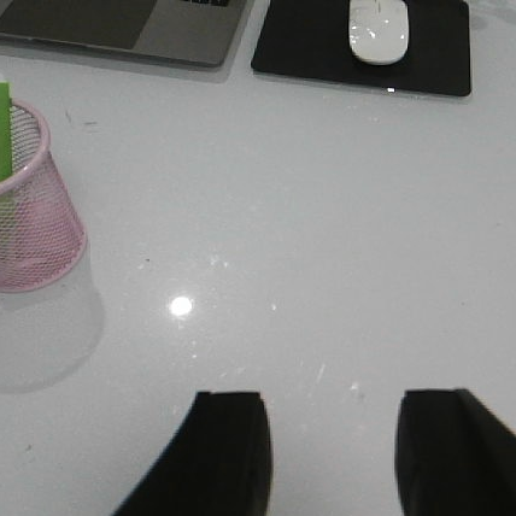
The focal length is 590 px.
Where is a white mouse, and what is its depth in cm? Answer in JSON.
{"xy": [377, 21], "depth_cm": 57.8}
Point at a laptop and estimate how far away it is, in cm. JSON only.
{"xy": [182, 30], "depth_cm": 57.7}
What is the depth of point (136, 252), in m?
0.435
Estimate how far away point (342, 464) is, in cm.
35.4
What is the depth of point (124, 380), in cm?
37.8
